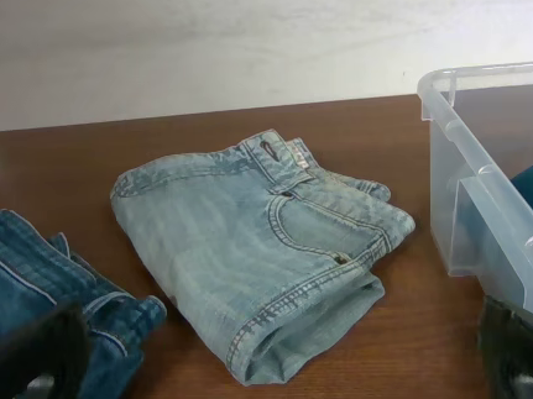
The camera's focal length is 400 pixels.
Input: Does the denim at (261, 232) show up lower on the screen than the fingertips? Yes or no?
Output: no
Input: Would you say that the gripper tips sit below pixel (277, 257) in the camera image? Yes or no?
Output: yes
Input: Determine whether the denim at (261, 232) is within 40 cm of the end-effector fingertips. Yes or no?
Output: yes
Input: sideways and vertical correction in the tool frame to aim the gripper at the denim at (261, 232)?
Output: 2.0 cm to the left / 11.5 cm down
